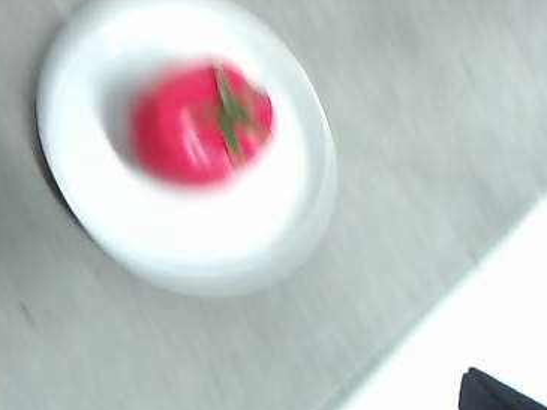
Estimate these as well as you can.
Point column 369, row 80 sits 51.1 cm from the camera.
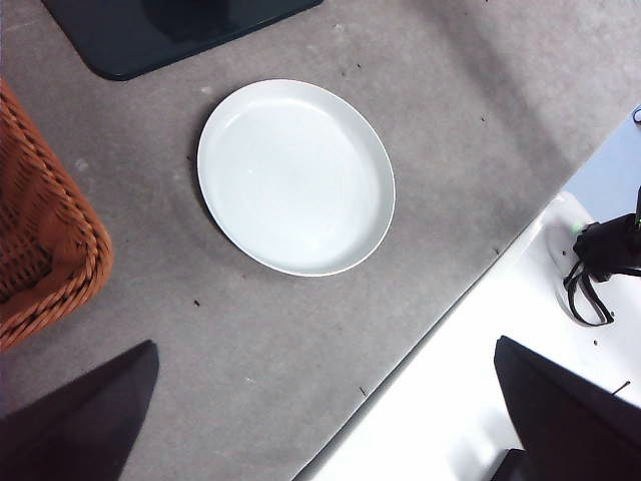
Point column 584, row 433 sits 8.5 cm from the camera.
